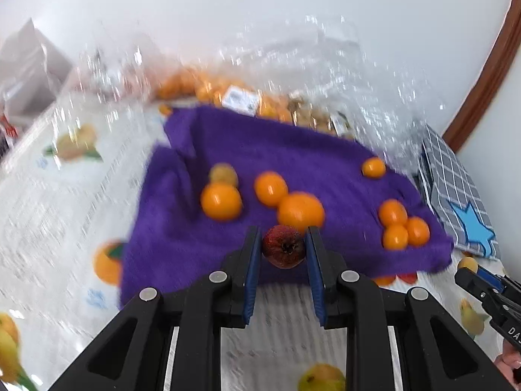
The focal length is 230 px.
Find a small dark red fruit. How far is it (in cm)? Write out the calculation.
Pixel: (283, 245)
Edges: (281, 225), (285, 269)
Size in the image = sqrt((285 - 281)^2 + (269 - 225)^2) = 44 px
True size: about 2.3 cm
Distance from the camera = focal length * true size / size in the image = 230 * 2.3 / 44 = 12.0 cm
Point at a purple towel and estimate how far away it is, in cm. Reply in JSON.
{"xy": [248, 153], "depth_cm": 29.1}
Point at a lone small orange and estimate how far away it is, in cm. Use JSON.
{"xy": [374, 168], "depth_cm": 34.6}
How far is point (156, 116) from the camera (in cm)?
28.3
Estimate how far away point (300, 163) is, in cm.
31.6
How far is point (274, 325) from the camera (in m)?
0.15
